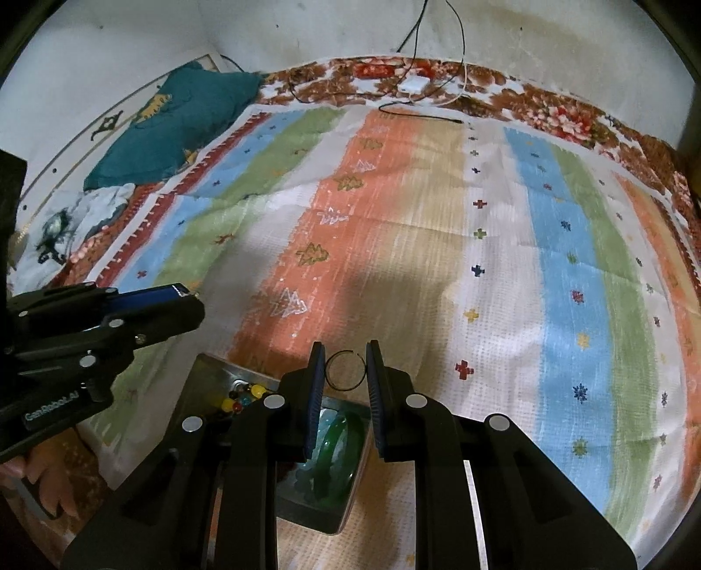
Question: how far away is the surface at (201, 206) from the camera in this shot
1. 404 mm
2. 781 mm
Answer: 1. 404 mm

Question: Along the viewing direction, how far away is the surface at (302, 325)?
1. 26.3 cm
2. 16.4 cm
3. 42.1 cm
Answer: 1. 26.3 cm

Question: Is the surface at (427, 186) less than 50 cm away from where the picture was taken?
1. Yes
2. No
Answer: 1. Yes

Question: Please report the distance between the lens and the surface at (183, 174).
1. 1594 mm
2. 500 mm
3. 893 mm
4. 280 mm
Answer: 2. 500 mm

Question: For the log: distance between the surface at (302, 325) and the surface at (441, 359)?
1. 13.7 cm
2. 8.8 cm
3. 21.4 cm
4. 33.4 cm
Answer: 1. 13.7 cm

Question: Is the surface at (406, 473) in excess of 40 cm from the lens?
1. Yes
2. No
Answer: 2. No

